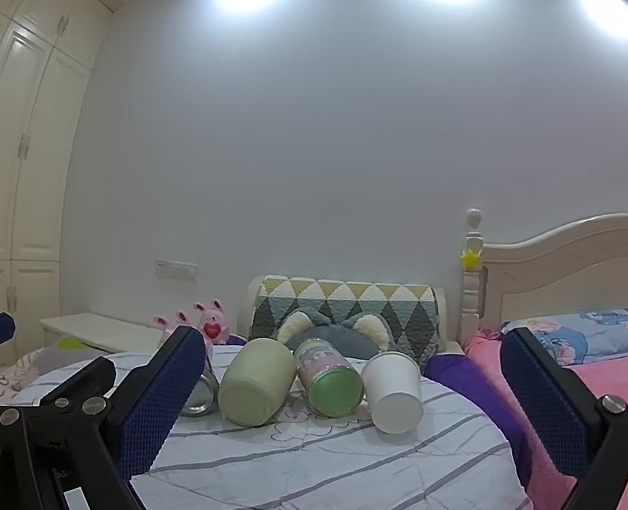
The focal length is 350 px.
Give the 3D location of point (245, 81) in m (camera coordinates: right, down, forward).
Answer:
(-0.339, -0.804, 1.507)

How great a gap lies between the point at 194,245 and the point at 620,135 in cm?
207.3

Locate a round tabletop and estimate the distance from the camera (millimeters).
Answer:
(333, 495), 220 millimeters

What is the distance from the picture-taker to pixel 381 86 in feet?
4.50

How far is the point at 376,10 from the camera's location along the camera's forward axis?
1.38m

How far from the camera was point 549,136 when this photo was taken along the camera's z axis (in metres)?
1.21

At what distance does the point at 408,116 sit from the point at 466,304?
0.80 metres

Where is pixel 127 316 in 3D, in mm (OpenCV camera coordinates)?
(-971, 331, 1641)

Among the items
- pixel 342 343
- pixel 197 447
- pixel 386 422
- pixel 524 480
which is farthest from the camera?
pixel 342 343

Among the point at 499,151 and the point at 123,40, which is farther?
the point at 123,40

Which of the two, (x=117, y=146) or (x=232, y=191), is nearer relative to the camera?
(x=232, y=191)

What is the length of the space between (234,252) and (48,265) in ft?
4.09

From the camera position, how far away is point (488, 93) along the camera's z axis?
1272 millimetres

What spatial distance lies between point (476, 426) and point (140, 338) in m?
1.46

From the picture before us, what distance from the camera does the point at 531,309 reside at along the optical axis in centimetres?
120.8

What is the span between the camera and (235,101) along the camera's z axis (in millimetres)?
1514

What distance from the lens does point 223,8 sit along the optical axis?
156.7 centimetres

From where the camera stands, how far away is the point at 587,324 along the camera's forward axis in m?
1.00
